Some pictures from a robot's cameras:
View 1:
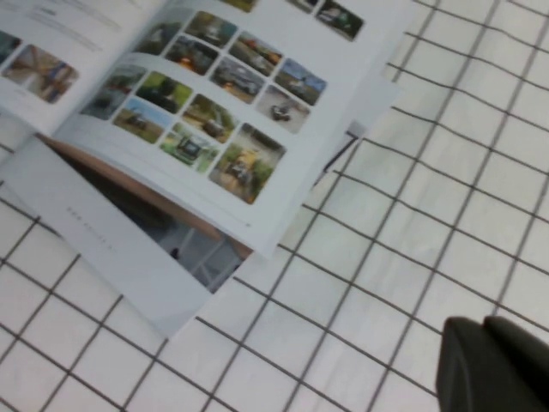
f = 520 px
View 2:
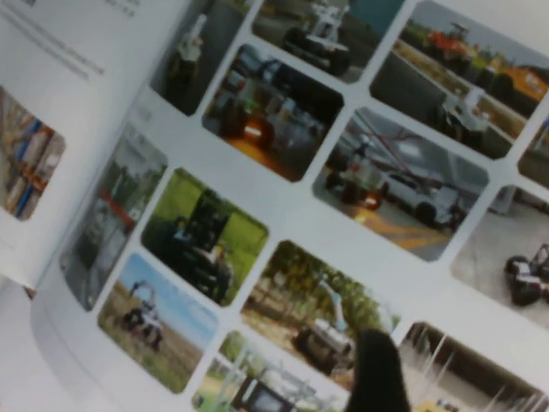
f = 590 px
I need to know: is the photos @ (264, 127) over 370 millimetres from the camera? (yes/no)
No
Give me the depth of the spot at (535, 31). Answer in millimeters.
147 millimetres
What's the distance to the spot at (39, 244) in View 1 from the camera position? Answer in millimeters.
413 millimetres
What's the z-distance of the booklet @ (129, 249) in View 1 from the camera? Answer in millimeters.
403 millimetres
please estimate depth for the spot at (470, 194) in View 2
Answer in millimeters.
151 millimetres
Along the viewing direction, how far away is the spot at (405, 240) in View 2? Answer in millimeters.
155 millimetres
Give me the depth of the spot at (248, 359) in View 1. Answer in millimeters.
387 millimetres
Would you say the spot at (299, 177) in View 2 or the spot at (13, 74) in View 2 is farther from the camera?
The spot at (13, 74) in View 2
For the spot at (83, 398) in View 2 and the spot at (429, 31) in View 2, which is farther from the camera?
The spot at (83, 398) in View 2
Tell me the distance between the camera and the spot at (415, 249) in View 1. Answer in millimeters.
410 millimetres
